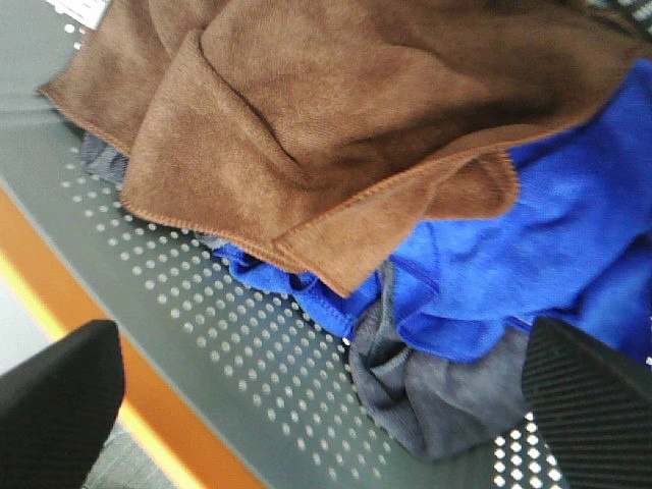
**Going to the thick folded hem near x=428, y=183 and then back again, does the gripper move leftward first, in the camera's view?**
no

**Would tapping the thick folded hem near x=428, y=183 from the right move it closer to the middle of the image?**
yes

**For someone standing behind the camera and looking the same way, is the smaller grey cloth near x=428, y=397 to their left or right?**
right

